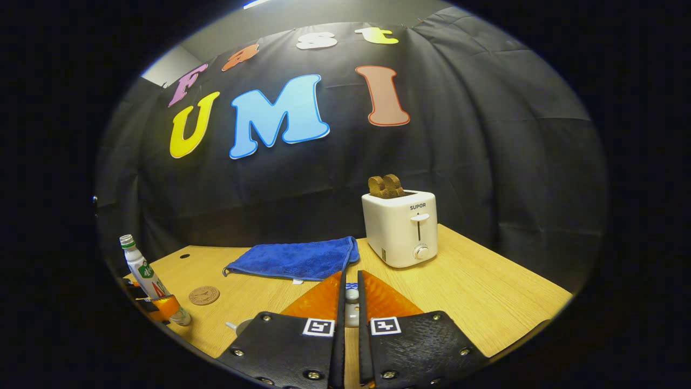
Report the depth value at the spot at pixel (369, 78). Answer: From the viewpoint of this photo, the spot at pixel (369, 78) is 509 millimetres away.
Report the depth value at the blue towel located at (294, 259). Answer: From the viewpoint of this photo, the blue towel located at (294, 259) is 395 millimetres away.
Report the depth value at the spot at pixel (390, 132). Answer: From the viewpoint of this photo, the spot at pixel (390, 132) is 537 millimetres away.
Report the depth value at the spot at pixel (392, 164). Answer: From the viewpoint of this photo, the spot at pixel (392, 164) is 550 millimetres away.
Report the depth value at the spot at pixel (272, 138). Answer: From the viewpoint of this photo, the spot at pixel (272, 138) is 500 millimetres away.
